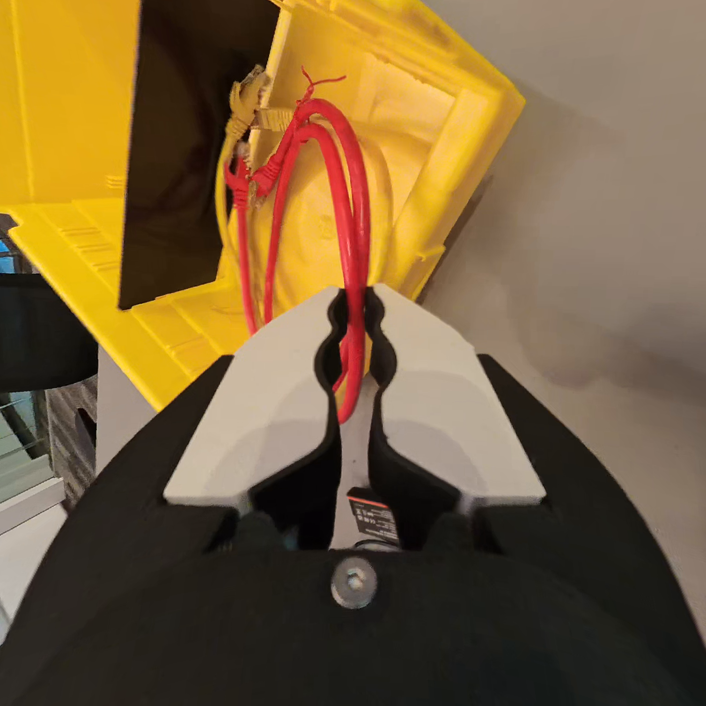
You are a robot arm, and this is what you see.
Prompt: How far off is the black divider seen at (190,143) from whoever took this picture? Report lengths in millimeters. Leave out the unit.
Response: 205

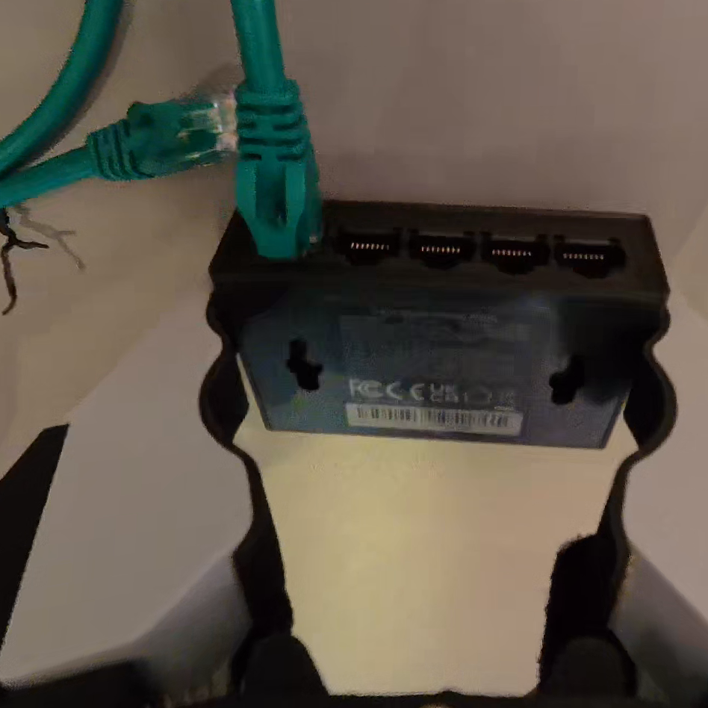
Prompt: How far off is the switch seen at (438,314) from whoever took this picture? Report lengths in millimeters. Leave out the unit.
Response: 112

